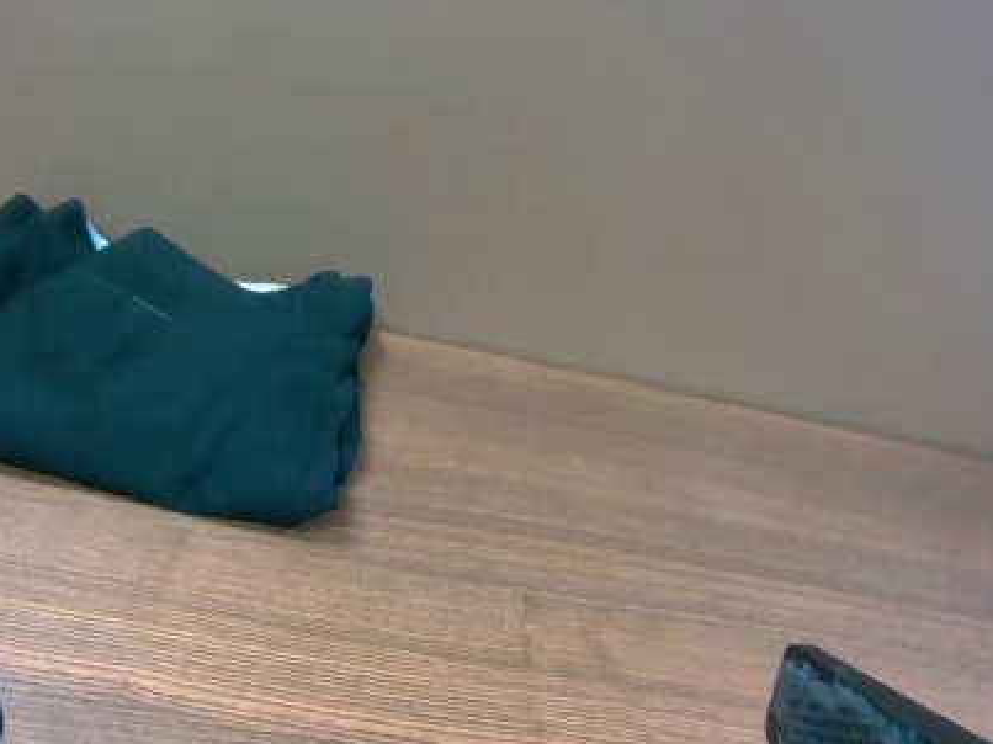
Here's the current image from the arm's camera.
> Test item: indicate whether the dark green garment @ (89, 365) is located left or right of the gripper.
left
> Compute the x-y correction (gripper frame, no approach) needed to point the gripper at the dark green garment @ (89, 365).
163 mm to the left and 99 mm down
